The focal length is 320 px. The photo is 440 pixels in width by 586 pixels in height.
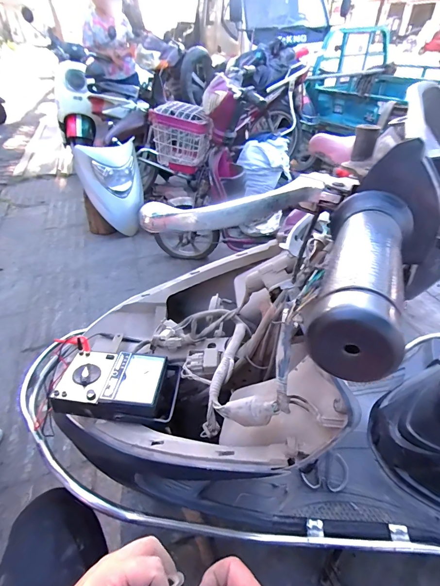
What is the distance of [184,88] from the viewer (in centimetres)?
217.2

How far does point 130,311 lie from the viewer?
727mm

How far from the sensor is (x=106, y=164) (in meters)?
2.130

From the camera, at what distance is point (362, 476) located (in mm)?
783

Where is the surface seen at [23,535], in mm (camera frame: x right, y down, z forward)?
(-337, 418, 542)

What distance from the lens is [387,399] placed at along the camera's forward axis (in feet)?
2.932

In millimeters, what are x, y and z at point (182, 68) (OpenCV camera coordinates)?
(-253, -1534, 2153)

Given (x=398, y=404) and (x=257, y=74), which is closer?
(x=398, y=404)

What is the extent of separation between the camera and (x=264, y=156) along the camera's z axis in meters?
2.324

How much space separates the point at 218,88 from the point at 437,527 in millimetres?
1629

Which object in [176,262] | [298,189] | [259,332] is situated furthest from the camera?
[176,262]

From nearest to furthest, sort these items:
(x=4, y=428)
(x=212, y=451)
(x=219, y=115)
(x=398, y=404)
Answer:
(x=212, y=451)
(x=398, y=404)
(x=4, y=428)
(x=219, y=115)

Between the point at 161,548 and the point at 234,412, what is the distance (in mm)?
174

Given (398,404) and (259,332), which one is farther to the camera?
(398,404)

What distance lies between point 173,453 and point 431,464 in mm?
618

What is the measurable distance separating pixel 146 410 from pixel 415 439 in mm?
646

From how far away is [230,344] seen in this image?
0.527 m

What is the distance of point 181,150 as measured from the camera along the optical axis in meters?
1.694

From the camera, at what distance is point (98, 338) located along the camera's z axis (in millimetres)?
711

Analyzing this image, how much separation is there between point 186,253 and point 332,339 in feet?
6.520

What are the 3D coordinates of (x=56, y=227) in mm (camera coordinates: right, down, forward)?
(-1236, -493, 2382)

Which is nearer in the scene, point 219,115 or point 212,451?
point 212,451

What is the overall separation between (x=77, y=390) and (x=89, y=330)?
0.248 metres
